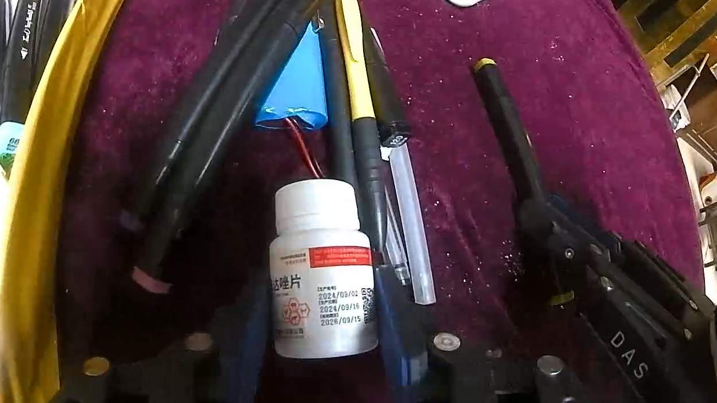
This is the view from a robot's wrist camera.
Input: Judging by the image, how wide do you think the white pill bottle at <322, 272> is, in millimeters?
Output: 32mm
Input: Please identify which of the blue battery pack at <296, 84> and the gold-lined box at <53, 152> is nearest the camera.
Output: the gold-lined box
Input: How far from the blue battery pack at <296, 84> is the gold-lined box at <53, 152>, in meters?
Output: 0.099m
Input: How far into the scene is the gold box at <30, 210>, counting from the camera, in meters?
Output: 0.081m
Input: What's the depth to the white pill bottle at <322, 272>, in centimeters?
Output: 10.0cm
